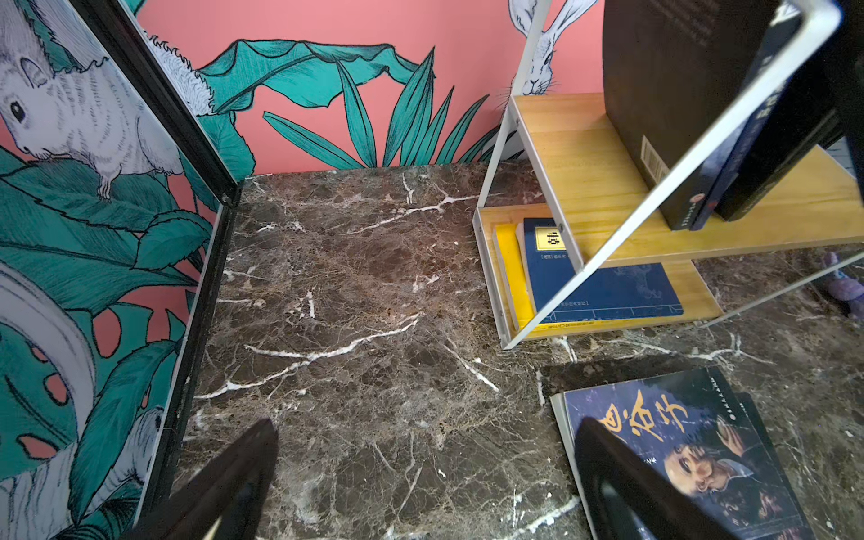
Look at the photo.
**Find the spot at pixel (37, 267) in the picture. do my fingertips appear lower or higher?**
The fingertips are lower in the picture.

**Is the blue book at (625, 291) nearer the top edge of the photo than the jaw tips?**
Yes.

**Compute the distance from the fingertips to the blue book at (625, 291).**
Around 38.3 centimetres, I'd say.

